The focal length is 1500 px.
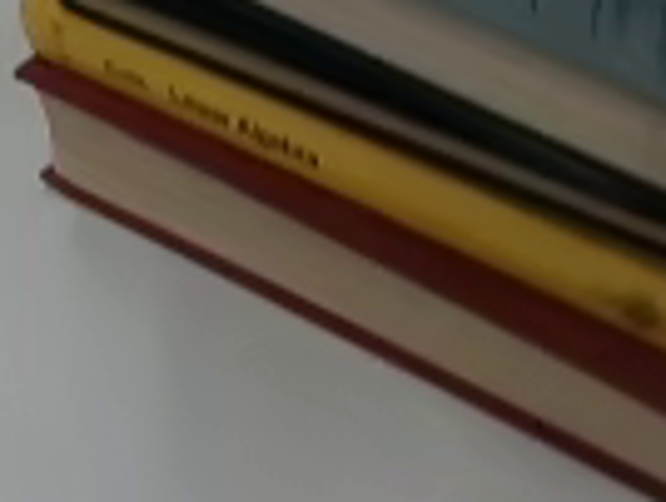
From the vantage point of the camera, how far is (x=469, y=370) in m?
0.415

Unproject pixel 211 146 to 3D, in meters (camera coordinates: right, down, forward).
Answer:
(-0.035, -0.030, 0.434)

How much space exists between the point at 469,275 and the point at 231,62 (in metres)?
0.093

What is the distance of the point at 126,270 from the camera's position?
463 millimetres

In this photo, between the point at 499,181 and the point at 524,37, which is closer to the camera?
the point at 524,37

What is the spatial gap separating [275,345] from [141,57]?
3.69 inches

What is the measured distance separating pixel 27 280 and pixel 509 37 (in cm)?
19.5

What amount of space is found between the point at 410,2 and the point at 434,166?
5.8 centimetres

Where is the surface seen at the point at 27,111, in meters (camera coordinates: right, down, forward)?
(-0.107, -0.049, 0.521)

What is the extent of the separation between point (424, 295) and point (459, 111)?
6.7 cm

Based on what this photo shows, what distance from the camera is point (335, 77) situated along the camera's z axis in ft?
1.307

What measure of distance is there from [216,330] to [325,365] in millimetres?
35

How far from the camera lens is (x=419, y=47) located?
0.355 metres

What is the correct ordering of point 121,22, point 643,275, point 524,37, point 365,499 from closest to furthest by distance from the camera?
point 524,37 → point 643,275 → point 365,499 → point 121,22

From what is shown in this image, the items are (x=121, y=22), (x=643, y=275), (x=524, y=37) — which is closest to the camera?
(x=524, y=37)

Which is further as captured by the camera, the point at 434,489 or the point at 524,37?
the point at 434,489

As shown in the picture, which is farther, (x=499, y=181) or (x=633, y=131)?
(x=499, y=181)

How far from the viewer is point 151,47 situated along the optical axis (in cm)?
43.8

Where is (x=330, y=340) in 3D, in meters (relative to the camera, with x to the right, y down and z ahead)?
(-0.001, 0.026, 0.439)

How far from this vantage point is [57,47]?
464 mm

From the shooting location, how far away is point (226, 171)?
1.406 feet

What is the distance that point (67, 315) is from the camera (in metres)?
0.450

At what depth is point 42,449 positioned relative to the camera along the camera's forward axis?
0.415 m
